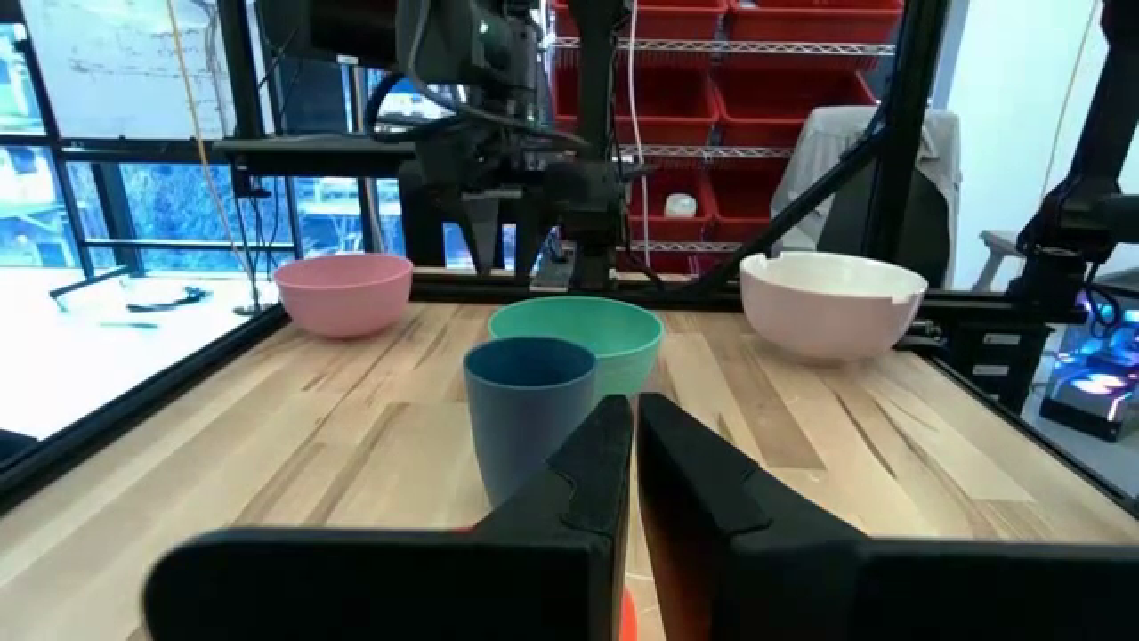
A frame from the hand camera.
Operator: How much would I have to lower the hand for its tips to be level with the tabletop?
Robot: 0.187 m
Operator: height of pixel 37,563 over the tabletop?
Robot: 0.000 m
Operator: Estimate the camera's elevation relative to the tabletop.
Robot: 0.244 m
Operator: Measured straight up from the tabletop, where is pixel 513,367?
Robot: 0.091 m
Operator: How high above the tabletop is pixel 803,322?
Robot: 0.053 m
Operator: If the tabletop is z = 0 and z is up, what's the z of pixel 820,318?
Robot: 0.061 m
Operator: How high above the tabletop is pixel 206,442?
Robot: 0.000 m
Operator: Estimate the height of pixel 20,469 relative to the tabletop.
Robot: 0.017 m
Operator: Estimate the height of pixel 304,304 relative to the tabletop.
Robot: 0.052 m
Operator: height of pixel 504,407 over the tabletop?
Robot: 0.098 m
